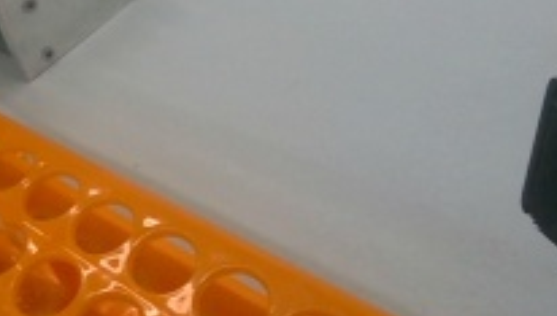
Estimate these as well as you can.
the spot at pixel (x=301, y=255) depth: 21.2 cm
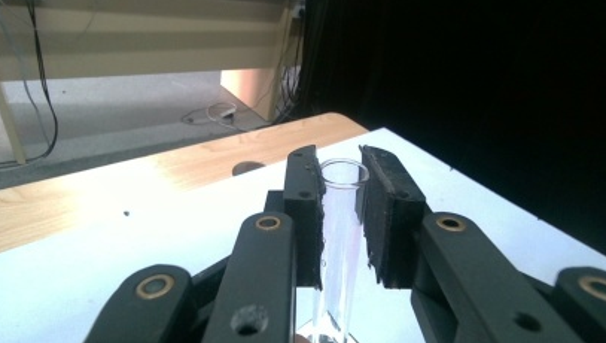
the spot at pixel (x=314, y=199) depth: 7.9 cm
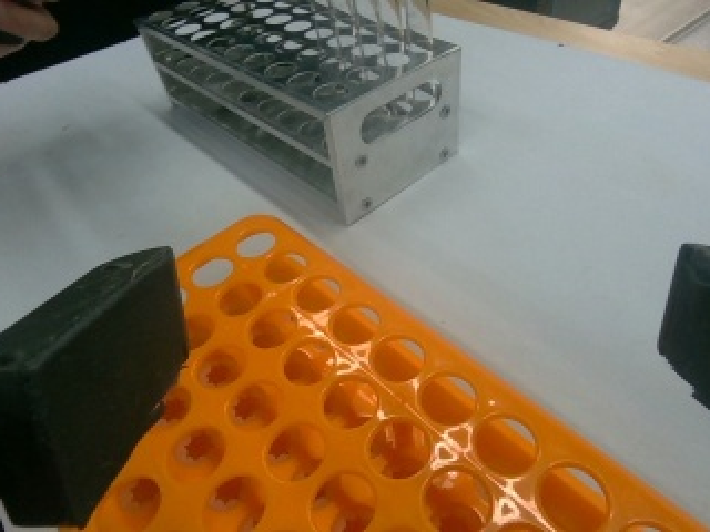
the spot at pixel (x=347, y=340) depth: 17.9 cm
